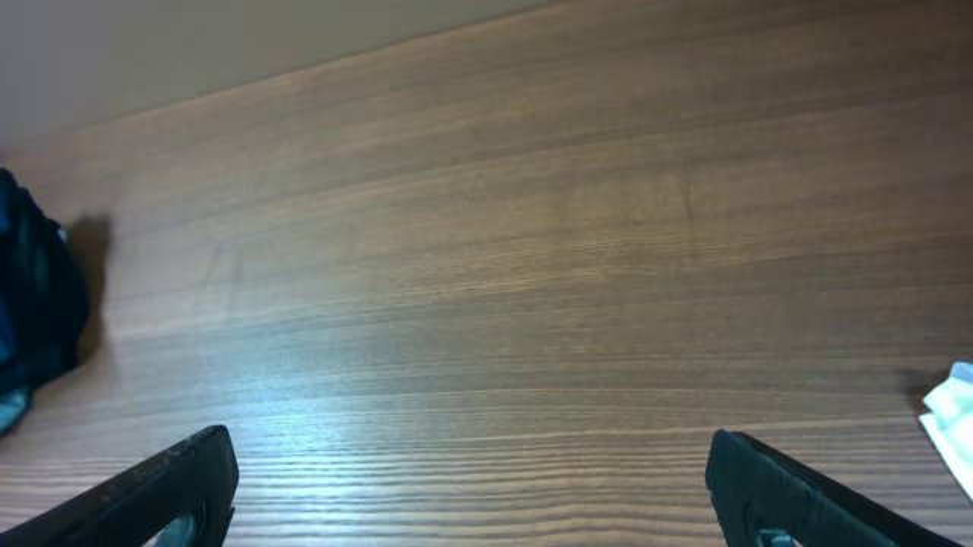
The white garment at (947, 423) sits 285 millimetres from the camera.
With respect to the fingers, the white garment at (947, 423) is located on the right.
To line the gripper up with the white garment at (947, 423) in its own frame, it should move 271 millimetres to the right and 128 millimetres down.
